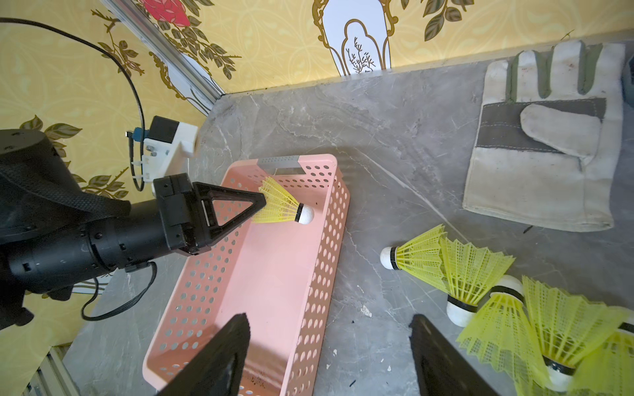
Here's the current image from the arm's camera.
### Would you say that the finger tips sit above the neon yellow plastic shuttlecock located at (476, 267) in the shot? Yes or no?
No

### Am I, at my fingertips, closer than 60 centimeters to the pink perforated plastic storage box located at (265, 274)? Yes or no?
Yes

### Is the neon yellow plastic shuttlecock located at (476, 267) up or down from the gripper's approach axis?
down

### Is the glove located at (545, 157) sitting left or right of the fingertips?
right

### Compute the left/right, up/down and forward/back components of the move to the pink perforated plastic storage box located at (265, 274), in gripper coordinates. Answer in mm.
left by 97 / down by 174 / forward by 209

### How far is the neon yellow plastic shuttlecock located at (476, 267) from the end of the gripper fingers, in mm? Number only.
194

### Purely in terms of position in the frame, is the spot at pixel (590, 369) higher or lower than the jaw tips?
Lower

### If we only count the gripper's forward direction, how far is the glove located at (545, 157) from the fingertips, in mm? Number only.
202

